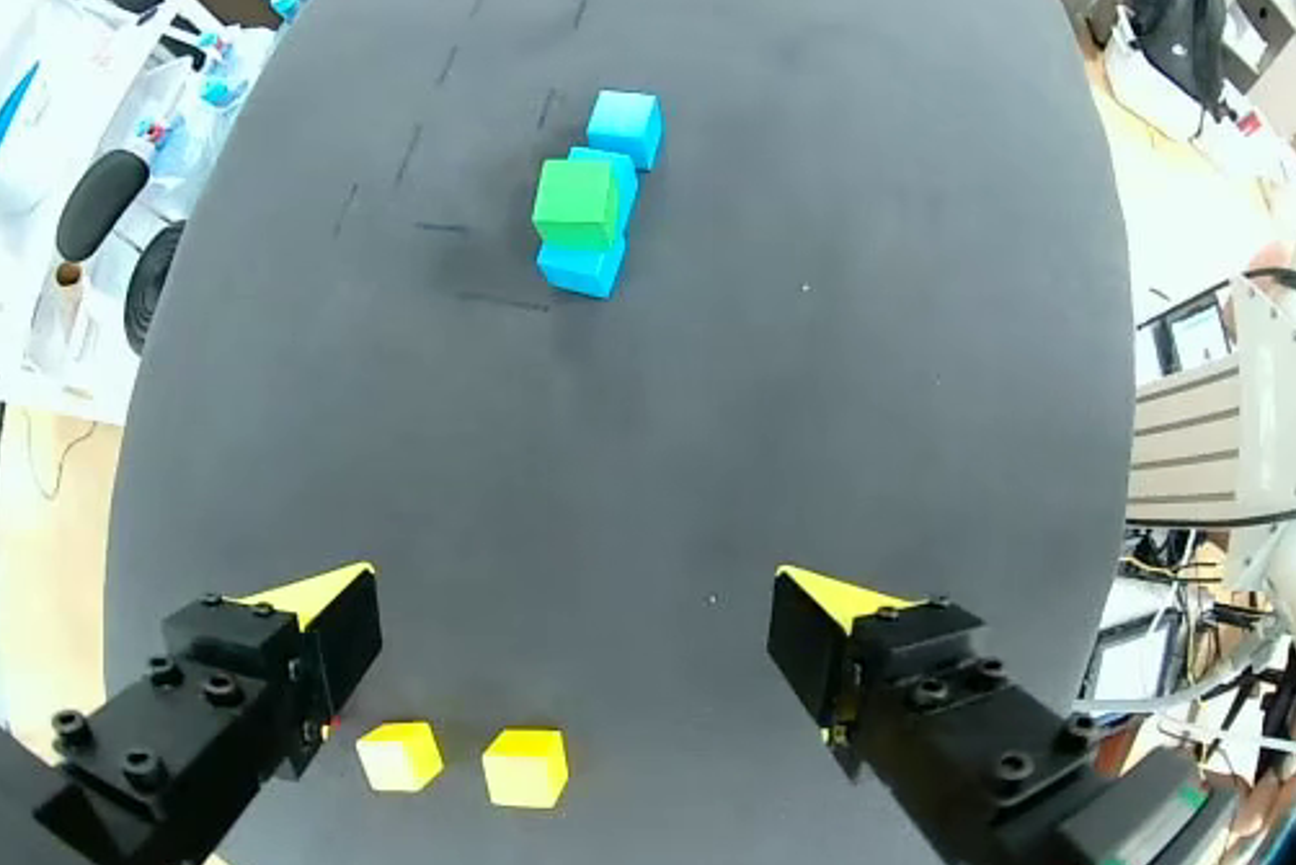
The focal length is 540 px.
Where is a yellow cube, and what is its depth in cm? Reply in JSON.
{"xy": [401, 757], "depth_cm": 20.6}
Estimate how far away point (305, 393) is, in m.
0.29
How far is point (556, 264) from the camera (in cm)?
23.9
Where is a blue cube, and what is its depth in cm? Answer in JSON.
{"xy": [626, 125], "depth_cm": 24.6}
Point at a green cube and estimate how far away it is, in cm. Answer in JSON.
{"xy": [579, 194], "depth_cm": 21.2}
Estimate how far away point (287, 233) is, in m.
0.32
